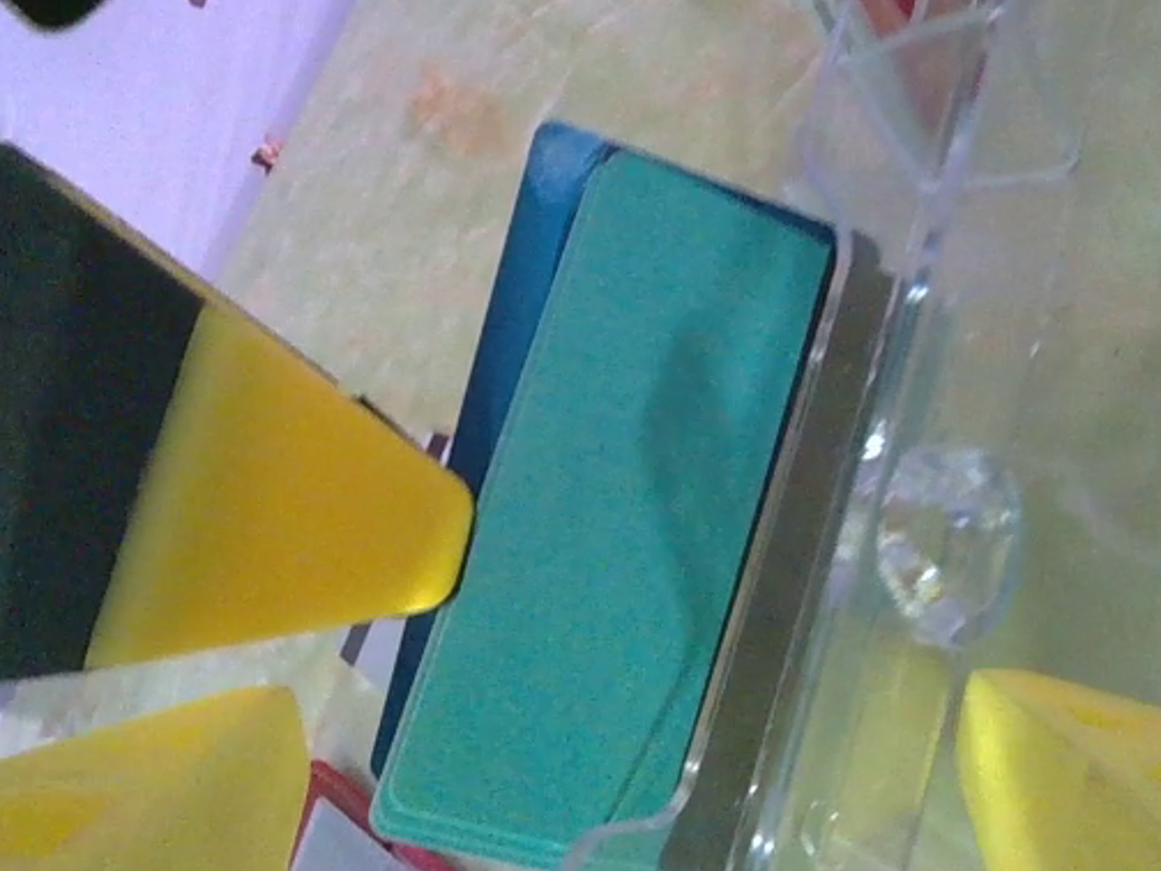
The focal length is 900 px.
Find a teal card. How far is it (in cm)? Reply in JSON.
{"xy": [632, 554], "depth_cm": 11.4}
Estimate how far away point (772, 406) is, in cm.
12.1
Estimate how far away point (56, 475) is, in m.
0.08
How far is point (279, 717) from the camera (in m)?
0.09
